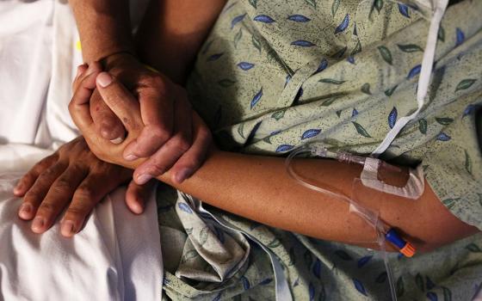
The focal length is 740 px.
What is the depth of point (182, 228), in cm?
81.1
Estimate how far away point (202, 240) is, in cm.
78.4
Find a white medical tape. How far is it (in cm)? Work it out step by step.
Pixel: (381, 186)
Opposite edges: (361, 173), (424, 188)
Span in the image = sqrt((424 - 361)^2 + (188 - 173)^2) = 65 px
True span: about 6.5 cm
Depth = focal length * true span / span in the image = 740 * 6.5 / 65 = 74.0 cm
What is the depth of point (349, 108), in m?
0.753
